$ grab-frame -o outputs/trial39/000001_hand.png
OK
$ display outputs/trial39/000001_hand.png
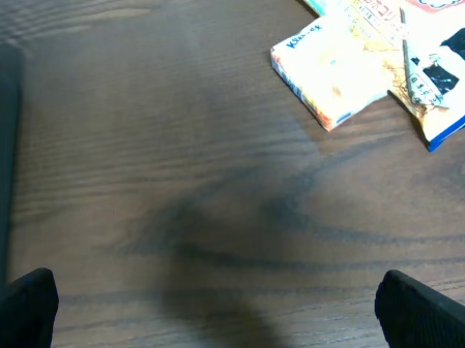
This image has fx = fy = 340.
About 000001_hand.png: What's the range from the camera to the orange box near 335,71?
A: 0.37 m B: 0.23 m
B
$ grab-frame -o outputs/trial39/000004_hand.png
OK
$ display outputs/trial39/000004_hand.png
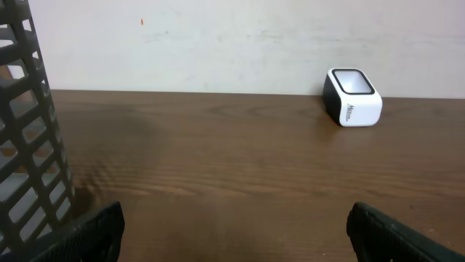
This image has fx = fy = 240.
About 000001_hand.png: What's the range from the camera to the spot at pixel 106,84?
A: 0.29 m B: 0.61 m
A
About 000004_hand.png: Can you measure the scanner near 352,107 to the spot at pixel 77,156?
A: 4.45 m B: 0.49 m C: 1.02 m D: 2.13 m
B
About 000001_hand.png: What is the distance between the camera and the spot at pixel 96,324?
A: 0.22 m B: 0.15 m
A
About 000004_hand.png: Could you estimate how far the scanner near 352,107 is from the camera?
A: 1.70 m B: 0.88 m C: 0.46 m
C
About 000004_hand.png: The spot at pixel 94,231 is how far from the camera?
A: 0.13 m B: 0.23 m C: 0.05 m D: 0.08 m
D
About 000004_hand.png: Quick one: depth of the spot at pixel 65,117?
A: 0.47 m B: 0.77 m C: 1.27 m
A
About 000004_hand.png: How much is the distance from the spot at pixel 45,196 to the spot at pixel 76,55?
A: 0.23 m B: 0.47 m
B
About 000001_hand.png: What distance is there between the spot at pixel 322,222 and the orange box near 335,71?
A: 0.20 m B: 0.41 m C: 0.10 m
C
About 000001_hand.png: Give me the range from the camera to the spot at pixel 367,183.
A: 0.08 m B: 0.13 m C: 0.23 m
C
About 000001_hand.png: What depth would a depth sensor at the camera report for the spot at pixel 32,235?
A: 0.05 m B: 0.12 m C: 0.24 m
C
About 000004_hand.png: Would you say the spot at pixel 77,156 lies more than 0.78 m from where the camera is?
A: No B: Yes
A
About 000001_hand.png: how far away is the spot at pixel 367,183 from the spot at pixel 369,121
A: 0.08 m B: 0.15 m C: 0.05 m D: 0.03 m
C
